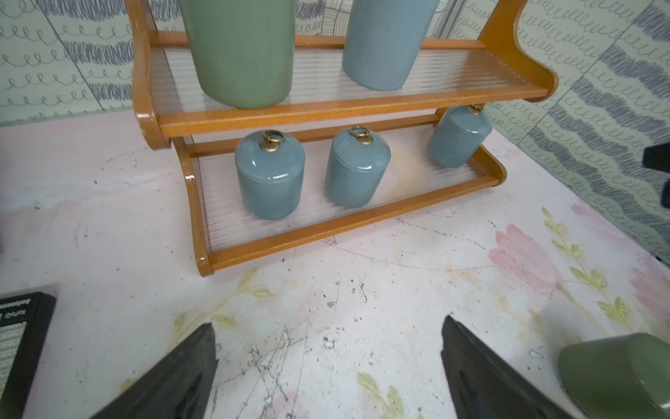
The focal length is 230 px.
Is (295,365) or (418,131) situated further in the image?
(418,131)

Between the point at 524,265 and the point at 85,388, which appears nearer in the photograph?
the point at 85,388

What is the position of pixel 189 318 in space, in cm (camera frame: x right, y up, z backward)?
(-14.3, -11.0, -23.9)

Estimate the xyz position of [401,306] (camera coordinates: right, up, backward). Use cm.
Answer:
(8.5, -11.6, -28.4)

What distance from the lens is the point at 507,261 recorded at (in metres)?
0.351

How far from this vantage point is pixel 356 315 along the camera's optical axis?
0.270m

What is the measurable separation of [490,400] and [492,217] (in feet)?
1.308

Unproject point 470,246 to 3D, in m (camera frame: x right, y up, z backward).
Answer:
(0.211, -0.060, -0.354)

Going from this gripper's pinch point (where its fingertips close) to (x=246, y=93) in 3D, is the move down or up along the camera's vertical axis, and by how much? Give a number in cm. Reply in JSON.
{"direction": "up", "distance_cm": 13.0}

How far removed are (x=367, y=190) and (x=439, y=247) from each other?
140 mm

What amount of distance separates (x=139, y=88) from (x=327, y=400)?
0.283 metres

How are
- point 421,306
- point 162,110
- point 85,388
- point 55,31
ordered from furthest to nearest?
point 55,31
point 421,306
point 85,388
point 162,110

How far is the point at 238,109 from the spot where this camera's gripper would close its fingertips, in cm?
16.9

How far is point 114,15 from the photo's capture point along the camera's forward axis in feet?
1.075

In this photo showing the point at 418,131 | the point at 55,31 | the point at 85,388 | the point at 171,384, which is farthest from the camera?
the point at 418,131

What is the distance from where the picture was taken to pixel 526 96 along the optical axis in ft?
1.028

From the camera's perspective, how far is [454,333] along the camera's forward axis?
8.8 cm

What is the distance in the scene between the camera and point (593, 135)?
48.7 cm

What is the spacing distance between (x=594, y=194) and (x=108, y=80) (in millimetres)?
957

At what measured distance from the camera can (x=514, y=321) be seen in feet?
0.983

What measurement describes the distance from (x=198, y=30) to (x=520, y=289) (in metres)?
0.449

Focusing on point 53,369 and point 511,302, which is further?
point 511,302

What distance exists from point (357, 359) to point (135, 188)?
33.8 centimetres

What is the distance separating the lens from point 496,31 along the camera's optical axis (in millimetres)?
370

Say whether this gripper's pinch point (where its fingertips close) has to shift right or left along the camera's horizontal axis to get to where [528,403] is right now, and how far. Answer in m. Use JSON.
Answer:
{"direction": "right", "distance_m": 0.049}

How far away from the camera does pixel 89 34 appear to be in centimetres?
32.8

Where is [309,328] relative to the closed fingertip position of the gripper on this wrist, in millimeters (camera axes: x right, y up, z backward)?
(-23, -75, -158)
